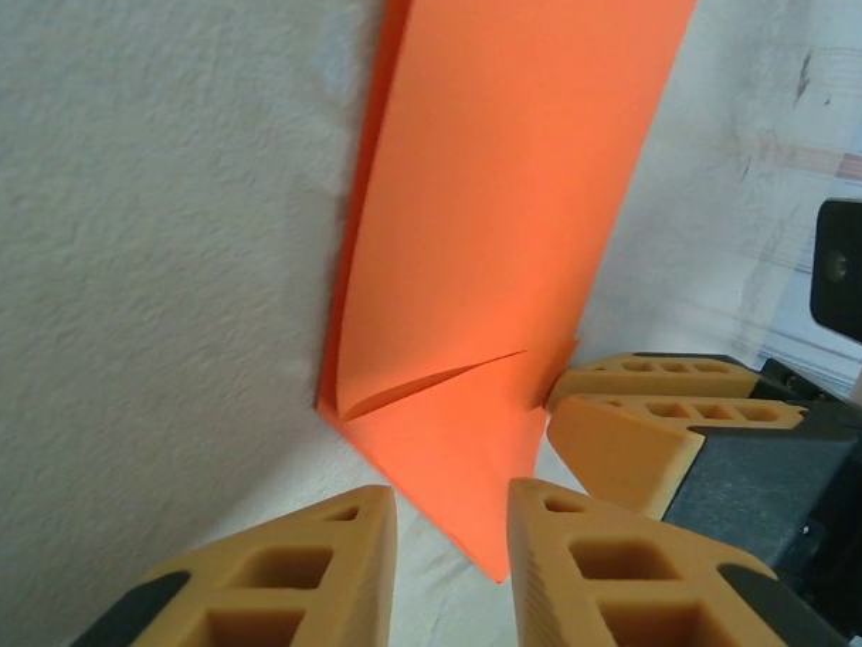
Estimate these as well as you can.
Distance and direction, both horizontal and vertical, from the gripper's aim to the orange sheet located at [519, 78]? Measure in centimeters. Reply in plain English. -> Move 1.4 cm right and 6.4 cm up.
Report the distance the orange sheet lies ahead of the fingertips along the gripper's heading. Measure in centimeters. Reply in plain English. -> About 4.5 cm.
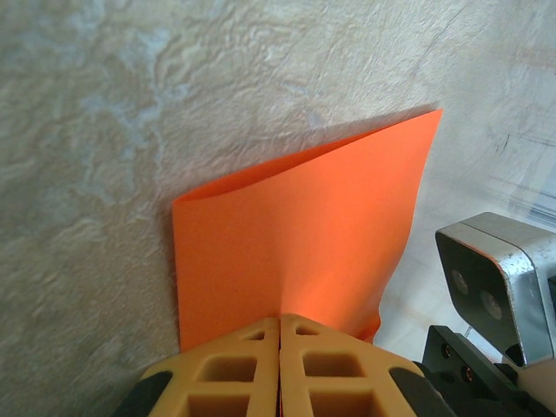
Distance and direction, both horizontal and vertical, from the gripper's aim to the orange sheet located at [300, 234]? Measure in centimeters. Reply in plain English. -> Move 0.5 cm right and 3.0 cm up.
